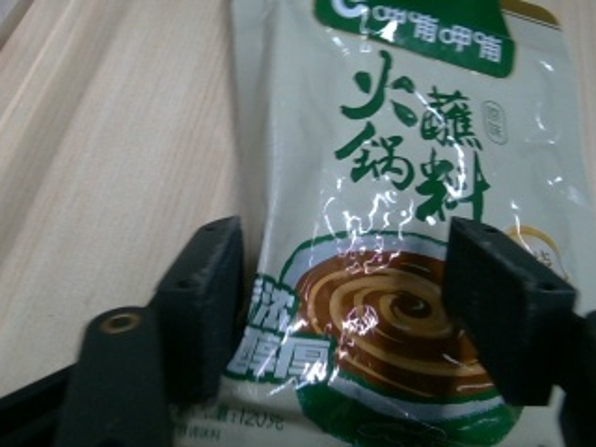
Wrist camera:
Estimate how far from the lens the spot at pixel (330, 269) is. Answer in metres. -> 0.10
What's the camera's distance to the packet seen at (408, 159)? Answer in metres. -> 0.12
Estimate how far from the lens the spot at pixel (535, 421) is. Answer in metres. -> 0.09
Depth of the spot at pixel (69, 159) from the viewer? Answer in metres. -> 0.12
Which has the larger distance to the camera, the spot at pixel (153, 25) or the spot at pixel (181, 421)? -> spot at pixel (153, 25)
distance the spot at pixel (241, 153) and the packet seen at (408, 159)
Answer in metres. -> 0.05
Which has the larger distance to the camera, the spot at pixel (203, 315) or the spot at pixel (241, 153)? -> spot at pixel (241, 153)
